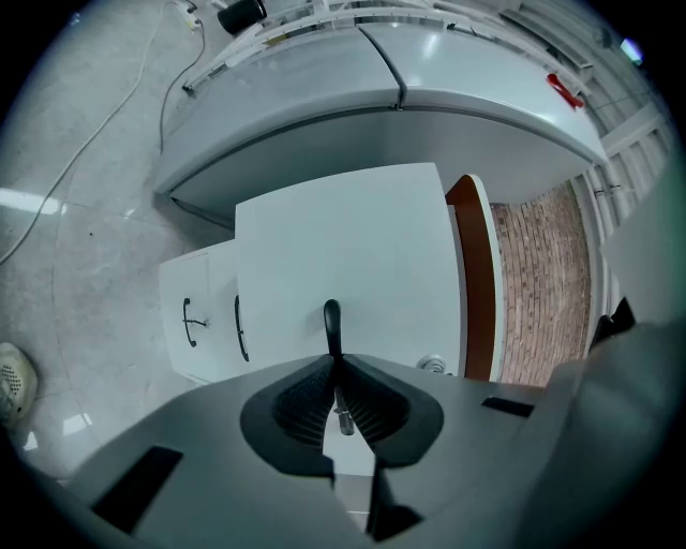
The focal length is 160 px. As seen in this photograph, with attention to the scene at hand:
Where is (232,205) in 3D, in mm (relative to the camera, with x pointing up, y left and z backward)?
(256, 411, -515)

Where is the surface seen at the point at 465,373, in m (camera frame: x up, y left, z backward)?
(-0.162, -0.200, -0.199)

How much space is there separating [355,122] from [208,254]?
40.6cm

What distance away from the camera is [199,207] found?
0.463 meters

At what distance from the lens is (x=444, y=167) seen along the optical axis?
15.76 inches

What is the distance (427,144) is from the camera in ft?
1.011

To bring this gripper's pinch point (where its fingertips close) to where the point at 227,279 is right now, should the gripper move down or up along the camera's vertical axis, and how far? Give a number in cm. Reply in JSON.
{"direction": "up", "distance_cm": 4.2}

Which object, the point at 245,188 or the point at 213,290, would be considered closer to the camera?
the point at 213,290

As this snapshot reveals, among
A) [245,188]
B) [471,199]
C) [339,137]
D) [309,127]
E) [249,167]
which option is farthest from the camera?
[245,188]

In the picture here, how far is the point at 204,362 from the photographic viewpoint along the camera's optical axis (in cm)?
29.1

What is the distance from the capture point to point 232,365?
0.273 m

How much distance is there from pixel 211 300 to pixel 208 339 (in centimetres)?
9.3

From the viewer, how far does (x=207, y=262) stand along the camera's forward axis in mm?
290

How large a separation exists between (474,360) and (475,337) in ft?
0.119

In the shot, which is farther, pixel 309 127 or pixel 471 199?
pixel 309 127

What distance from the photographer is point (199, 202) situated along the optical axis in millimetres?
431

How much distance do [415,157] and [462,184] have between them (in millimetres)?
273

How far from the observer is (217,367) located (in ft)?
0.926

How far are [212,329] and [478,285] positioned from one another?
1.570 ft

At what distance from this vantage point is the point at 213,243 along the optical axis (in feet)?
1.845

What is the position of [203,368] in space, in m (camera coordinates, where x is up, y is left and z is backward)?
(-0.234, 0.340, -0.292)

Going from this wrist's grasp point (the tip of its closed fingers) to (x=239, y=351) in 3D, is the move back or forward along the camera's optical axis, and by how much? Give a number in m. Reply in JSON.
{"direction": "forward", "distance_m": 0.159}

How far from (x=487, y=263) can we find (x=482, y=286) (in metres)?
0.031

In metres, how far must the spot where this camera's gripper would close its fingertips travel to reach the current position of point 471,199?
0.221

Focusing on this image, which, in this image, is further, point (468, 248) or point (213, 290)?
point (213, 290)

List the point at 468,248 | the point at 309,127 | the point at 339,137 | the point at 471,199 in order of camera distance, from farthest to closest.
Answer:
the point at 339,137 > the point at 309,127 > the point at 468,248 > the point at 471,199

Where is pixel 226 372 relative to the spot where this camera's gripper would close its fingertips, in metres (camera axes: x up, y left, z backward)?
(-0.163, 0.258, -0.167)
